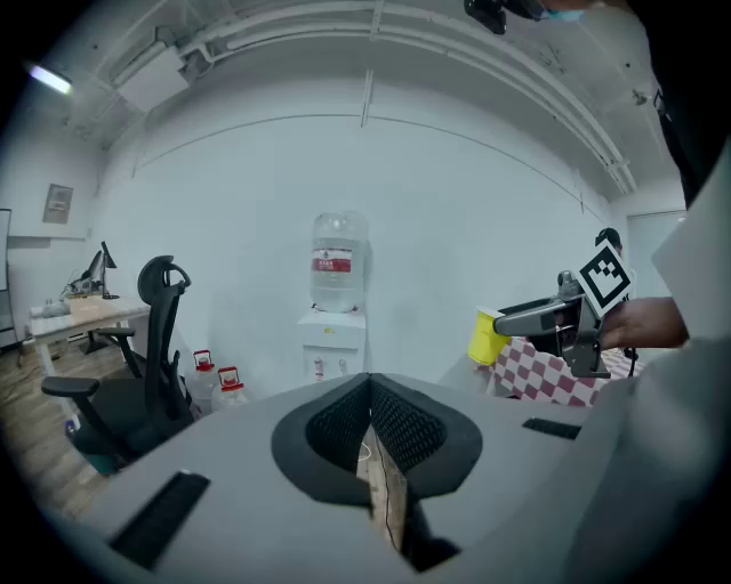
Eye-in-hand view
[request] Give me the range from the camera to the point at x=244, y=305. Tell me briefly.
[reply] Looks like 90.5 cm.
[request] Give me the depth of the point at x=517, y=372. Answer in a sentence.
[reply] It's about 72.2 cm away.
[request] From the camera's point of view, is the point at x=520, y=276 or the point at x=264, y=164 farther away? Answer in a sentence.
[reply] It's the point at x=520, y=276.
